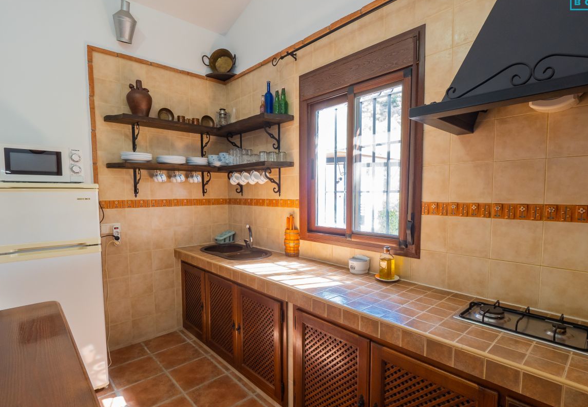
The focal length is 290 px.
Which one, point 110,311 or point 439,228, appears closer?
point 439,228

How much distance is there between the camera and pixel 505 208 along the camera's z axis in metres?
1.43

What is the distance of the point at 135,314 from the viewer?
2.92 meters

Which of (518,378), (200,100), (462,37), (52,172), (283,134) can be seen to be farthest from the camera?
(200,100)

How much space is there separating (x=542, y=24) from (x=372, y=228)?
1399 millimetres

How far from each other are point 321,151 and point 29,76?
2310mm

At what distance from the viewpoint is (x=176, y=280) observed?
10.4 feet

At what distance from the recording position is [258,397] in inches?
84.0

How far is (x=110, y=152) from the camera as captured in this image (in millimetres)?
2764

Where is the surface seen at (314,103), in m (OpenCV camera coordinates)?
(0.17, -0.83, 2.47)

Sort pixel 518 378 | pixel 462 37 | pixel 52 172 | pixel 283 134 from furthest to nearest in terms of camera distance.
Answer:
pixel 283 134, pixel 52 172, pixel 462 37, pixel 518 378

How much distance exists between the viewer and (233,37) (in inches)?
130

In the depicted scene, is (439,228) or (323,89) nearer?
(439,228)

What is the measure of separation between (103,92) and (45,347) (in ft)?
8.16

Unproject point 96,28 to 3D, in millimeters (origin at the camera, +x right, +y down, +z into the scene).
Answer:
(-1678, -1498, 2645)

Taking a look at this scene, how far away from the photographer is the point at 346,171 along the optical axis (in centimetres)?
225

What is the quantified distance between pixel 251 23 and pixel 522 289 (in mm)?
3171

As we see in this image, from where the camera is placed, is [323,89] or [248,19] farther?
[248,19]

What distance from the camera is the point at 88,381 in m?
0.74

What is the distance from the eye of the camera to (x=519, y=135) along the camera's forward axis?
1.37 meters

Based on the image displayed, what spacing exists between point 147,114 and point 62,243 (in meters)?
1.29

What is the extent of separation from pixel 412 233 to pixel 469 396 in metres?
0.89

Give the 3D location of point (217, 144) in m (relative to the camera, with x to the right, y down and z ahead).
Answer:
(-0.86, -0.67, 3.41)
